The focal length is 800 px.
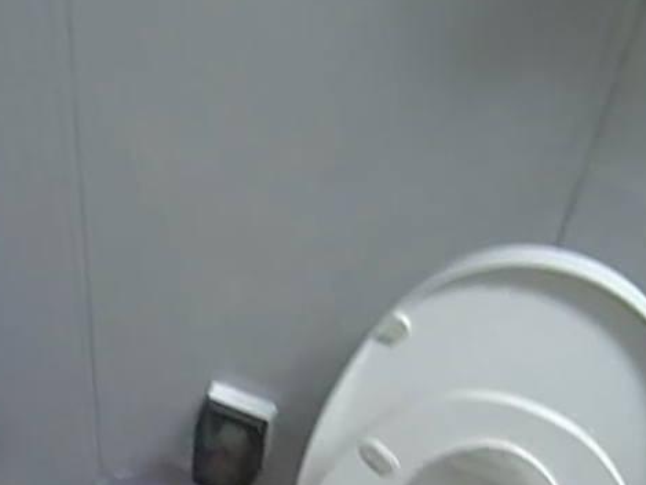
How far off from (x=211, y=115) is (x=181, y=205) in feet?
0.49

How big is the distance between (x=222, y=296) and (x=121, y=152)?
243mm

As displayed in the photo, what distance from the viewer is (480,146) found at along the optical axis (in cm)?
85.9

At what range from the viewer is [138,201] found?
3.591ft

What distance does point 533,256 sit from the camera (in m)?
0.82

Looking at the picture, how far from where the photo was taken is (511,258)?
0.83 m

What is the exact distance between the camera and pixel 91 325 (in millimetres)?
1275

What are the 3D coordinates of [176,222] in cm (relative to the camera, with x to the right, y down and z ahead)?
(-19.7, -2.7, 109.0)

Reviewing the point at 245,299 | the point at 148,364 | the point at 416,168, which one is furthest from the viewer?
the point at 148,364

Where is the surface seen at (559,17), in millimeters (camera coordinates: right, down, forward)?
(216, -205, 737)

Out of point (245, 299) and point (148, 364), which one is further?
point (148, 364)

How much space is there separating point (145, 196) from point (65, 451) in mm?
643

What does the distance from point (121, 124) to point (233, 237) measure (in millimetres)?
203

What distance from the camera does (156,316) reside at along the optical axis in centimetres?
119.8

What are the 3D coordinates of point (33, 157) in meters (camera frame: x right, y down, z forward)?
(-0.398, -0.116, 1.114)

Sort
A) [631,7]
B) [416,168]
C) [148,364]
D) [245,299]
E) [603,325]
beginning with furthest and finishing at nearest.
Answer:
[148,364]
[245,299]
[416,168]
[603,325]
[631,7]

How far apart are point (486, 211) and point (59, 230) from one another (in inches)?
25.25

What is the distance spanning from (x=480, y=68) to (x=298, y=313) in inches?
17.42

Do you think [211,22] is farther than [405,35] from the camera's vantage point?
Yes

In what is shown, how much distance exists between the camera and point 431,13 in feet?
2.66

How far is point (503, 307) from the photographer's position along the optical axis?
2.742 feet

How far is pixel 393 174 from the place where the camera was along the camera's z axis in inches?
36.86

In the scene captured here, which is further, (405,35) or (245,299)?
(245,299)
